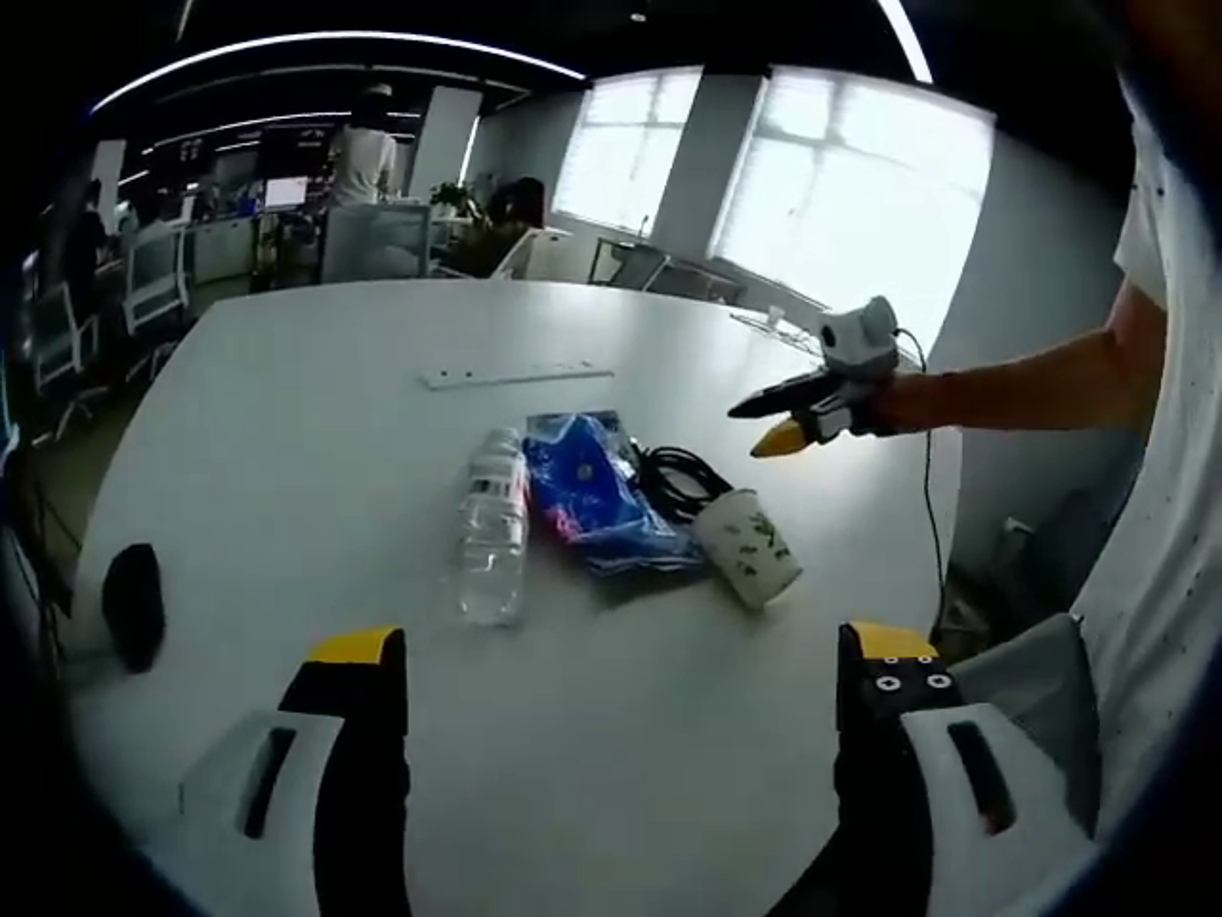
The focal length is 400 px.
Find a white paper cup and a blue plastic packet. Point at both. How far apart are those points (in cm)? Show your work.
White paper cup: at (736, 533), depth ≈ 30.1 cm
Blue plastic packet: at (579, 453), depth ≈ 34.8 cm
Gap in the image plane ≈ 14.0 cm
Depth gap = 34.8 − 30.1 = 4.7 cm
Distance = √(gap in the image plane² + depth gap²) = √(14.0² + 4.7²) = 14.8 cm
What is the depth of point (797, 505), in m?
0.455
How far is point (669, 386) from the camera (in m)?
0.648
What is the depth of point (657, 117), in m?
2.803
